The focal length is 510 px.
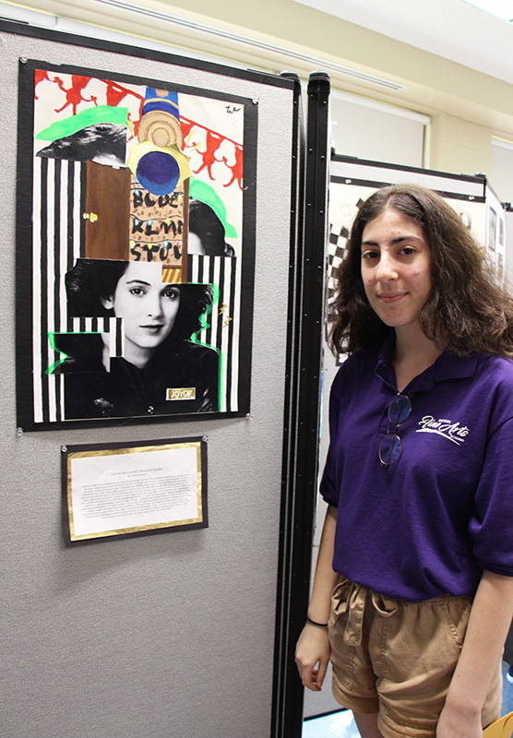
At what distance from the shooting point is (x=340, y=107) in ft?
10.8

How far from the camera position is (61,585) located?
93 centimetres

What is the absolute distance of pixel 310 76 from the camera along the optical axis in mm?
1029

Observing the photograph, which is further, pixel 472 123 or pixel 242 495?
pixel 472 123

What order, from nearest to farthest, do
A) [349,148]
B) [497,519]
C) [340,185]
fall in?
[497,519] → [340,185] → [349,148]

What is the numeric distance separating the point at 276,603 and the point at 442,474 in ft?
1.73

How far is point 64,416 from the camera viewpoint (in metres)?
0.90

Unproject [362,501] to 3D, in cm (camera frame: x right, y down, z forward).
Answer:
(18, 23, 88)

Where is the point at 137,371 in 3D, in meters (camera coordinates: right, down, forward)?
(-0.22, 0.00, 0.94)

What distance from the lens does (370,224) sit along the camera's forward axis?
35.4 inches

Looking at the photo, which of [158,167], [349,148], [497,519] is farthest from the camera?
[349,148]

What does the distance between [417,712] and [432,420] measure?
0.47m

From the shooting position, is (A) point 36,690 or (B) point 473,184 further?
(B) point 473,184

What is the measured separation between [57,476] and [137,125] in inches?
25.1

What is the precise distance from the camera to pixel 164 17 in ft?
8.11

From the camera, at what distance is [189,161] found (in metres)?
0.93

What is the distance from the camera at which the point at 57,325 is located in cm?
89

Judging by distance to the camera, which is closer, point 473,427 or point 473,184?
point 473,427

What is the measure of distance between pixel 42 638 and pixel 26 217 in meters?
0.75

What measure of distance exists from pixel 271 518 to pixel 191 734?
1.53ft

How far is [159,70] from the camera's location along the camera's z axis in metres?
0.91

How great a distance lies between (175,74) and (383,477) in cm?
80

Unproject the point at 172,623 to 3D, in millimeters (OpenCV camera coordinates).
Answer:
(-168, 504, 1011)
